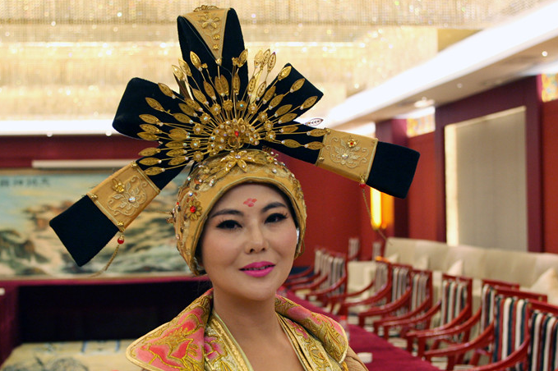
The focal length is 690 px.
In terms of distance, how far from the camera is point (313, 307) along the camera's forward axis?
19.0 feet

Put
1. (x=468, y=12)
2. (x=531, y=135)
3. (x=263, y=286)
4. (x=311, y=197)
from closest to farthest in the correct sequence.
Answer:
(x=263, y=286) → (x=468, y=12) → (x=531, y=135) → (x=311, y=197)

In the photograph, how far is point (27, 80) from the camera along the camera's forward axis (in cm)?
654

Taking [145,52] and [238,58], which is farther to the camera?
[145,52]

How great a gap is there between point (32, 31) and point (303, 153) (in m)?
3.78

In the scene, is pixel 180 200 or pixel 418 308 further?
pixel 418 308

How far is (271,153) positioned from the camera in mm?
1397

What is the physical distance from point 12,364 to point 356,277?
5.29m

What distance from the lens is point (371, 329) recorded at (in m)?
7.76

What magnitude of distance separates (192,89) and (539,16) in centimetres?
515

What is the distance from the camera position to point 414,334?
4.58 meters

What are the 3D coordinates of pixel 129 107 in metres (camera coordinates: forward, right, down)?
(1.28, -0.28, -0.14)

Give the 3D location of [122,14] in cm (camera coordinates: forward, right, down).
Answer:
(413, -93, -102)

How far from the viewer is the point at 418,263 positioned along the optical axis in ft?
31.8

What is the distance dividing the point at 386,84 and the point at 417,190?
8.95ft

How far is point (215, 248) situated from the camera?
1.27m

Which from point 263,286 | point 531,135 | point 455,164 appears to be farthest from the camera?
point 455,164

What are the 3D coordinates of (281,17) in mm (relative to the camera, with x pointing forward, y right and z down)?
(4240, 13, -1018)

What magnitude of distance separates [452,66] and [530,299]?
13.5 feet

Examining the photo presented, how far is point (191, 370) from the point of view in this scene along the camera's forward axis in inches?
46.3

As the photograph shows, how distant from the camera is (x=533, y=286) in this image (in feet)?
21.6

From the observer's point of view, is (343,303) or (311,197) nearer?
(343,303)

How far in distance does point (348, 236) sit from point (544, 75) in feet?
21.1
